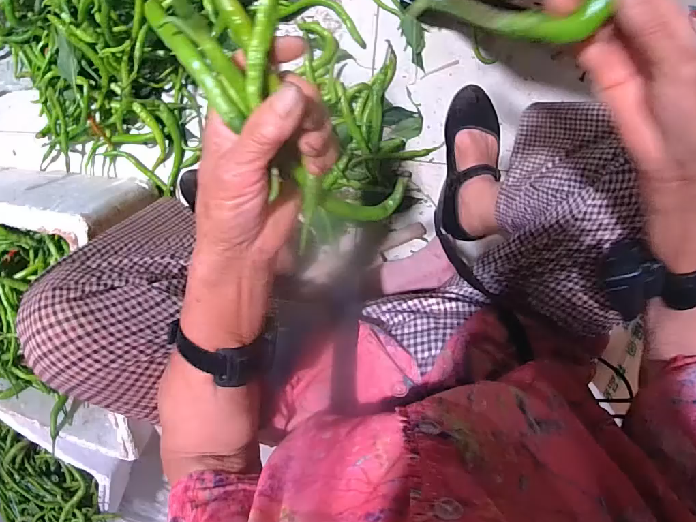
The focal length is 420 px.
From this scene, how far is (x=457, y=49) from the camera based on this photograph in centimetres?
58.1

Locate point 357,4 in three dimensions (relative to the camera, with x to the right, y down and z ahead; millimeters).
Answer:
(18, -386, 548)

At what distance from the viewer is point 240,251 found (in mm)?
257

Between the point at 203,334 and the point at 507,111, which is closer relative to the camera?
the point at 203,334

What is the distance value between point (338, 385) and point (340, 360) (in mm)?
24

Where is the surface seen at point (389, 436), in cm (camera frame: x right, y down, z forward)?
(2.9, 12.1, 26.9)

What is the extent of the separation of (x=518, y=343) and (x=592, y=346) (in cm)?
11.6

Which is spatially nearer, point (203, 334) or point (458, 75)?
point (203, 334)

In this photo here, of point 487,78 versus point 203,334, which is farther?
point 487,78

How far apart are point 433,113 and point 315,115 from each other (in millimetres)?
453

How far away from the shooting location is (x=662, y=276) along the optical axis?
9.28 inches

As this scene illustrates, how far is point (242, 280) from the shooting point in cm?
27.3

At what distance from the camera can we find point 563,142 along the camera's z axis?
407mm

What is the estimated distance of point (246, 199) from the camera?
8.98 inches

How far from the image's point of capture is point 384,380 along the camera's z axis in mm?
350

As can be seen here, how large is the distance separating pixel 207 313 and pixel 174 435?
0.119 m

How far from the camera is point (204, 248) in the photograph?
0.828ft

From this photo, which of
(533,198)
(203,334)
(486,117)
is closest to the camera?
(203,334)

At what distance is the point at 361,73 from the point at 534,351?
465 millimetres

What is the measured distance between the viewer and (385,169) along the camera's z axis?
2.103 feet

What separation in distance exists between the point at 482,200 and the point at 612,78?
0.366 metres

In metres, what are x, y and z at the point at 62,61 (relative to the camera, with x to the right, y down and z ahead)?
(-0.440, -0.290, 0.478)

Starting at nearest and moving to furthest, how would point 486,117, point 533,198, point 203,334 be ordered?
1. point 203,334
2. point 533,198
3. point 486,117
